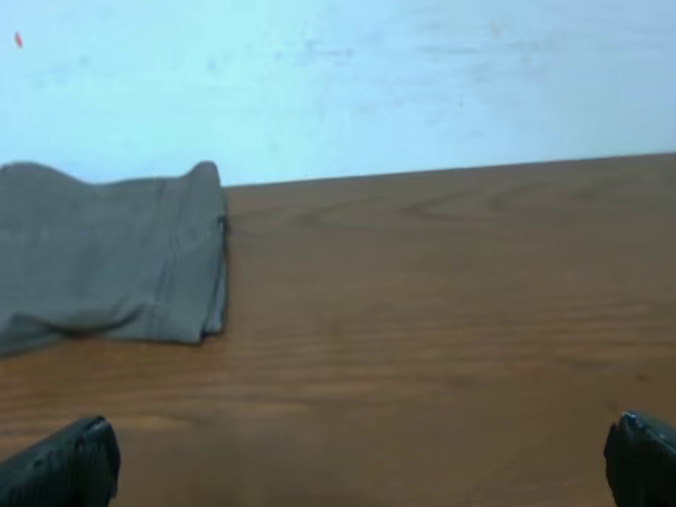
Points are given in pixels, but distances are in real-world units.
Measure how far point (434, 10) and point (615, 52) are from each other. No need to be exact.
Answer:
23 centimetres
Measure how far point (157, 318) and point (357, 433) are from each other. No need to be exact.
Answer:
16 centimetres
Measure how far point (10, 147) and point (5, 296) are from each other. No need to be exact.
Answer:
23 centimetres
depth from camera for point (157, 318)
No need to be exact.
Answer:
37 centimetres
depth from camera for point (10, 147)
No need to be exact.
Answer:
55 centimetres
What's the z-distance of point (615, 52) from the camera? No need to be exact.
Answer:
59 centimetres
